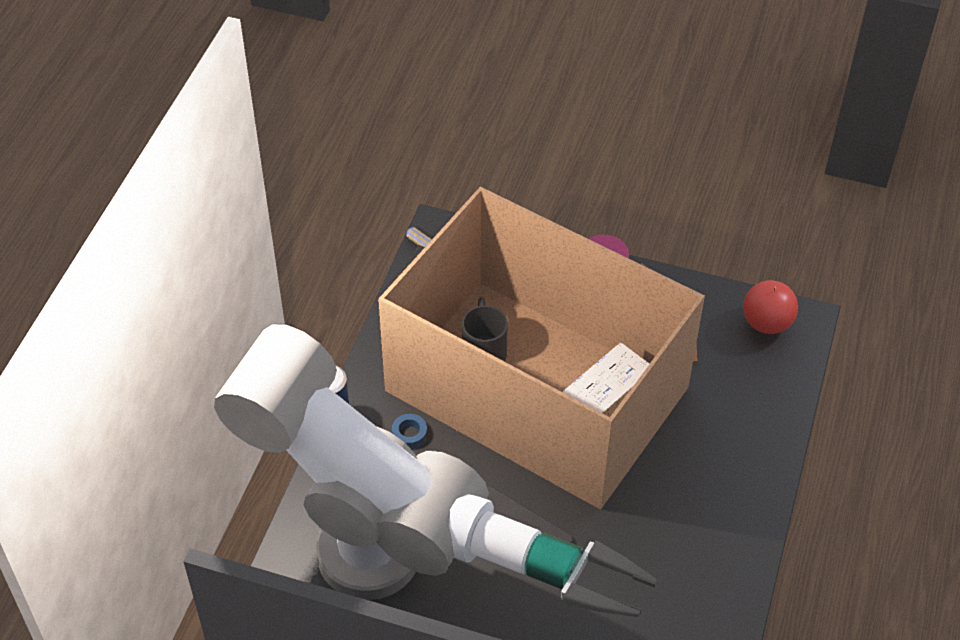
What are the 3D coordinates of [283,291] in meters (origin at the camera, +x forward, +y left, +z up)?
(3.412, 0.418, 0.061)

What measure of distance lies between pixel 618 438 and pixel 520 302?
39.9cm

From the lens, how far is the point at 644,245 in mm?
3497

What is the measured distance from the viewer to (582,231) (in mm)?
3521

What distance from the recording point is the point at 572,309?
2.462m

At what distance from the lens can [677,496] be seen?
2315mm

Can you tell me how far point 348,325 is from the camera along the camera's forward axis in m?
3.355

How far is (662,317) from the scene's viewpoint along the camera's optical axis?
2.346 metres

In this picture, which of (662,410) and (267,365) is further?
(662,410)

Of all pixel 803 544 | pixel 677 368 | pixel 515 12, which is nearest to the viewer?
pixel 677 368

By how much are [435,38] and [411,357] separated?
1757 mm

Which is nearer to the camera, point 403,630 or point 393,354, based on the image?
point 403,630

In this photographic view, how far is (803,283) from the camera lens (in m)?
3.431

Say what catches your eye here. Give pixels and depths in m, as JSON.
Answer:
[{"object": "mug", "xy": [486, 329], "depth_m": 2.474}]

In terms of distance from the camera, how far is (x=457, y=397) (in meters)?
2.318

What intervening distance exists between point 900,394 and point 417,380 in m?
1.305

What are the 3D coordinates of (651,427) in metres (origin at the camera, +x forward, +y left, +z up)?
(2.345, -0.251, -0.157)

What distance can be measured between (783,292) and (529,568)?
0.694 metres
